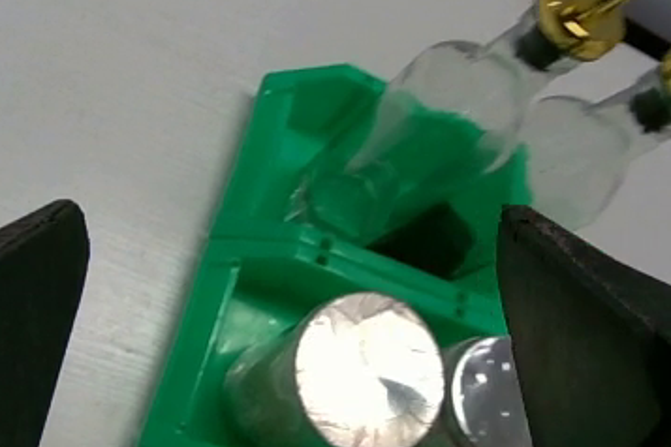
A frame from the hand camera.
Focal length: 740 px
### How far does the silver-lidded jar at pixel column 348, row 384 sit from the gripper fingertips, in centimeters? No need to be exact.
18 cm

